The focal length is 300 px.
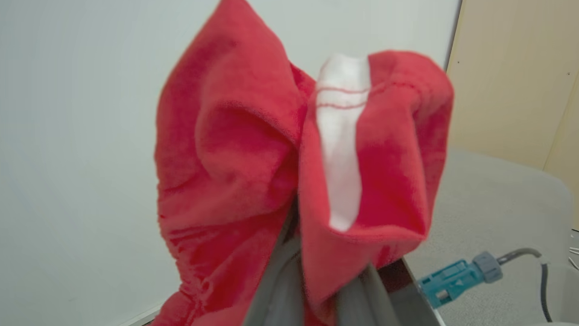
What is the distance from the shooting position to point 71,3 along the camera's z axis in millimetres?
495

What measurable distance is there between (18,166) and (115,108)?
0.18 m

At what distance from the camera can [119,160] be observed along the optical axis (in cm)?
60.8

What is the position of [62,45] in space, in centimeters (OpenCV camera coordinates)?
(-37.4, -19.4, 50.2)

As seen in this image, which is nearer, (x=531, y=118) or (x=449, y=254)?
(x=449, y=254)

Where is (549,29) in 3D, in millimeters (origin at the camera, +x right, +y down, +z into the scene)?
(1166, -606, 1221)

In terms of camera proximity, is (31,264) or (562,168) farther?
(562,168)

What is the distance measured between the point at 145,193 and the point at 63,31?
0.33 metres

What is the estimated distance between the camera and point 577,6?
1.14 metres

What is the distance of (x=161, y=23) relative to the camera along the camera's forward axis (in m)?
0.59

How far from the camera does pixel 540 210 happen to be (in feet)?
2.41

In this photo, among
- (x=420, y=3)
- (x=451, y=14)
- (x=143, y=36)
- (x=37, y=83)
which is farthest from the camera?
(x=451, y=14)

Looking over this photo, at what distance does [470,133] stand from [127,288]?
1660mm

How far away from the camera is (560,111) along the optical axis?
1.25 meters

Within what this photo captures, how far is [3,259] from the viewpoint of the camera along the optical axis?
51.4cm

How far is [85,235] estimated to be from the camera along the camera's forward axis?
59.7 cm

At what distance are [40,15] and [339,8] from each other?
0.74m

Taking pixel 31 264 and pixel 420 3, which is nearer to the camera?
pixel 31 264

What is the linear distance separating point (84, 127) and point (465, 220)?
2.715 feet

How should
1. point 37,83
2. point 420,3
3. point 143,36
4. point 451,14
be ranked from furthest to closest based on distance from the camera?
point 451,14 → point 420,3 → point 143,36 → point 37,83

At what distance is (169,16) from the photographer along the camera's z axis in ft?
1.97

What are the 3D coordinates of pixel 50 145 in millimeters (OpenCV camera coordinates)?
(-413, -31, 525)

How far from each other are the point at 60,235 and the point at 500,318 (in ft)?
2.59
